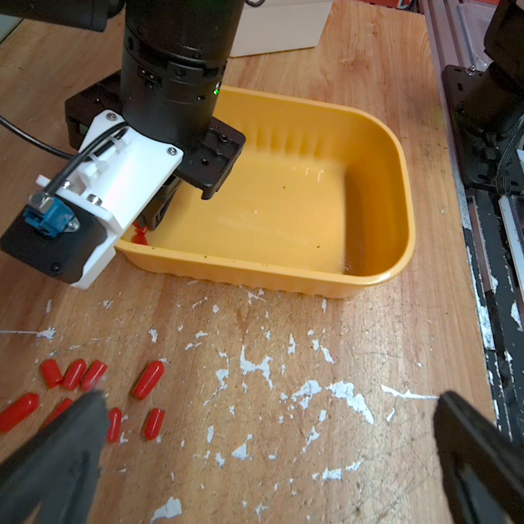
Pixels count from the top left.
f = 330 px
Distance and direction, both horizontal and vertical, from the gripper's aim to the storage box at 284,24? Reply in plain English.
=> 2.5 centimetres to the right and 10.4 centimetres up, then it's aligned.
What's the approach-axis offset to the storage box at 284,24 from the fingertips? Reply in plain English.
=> 41.4 centimetres forward.
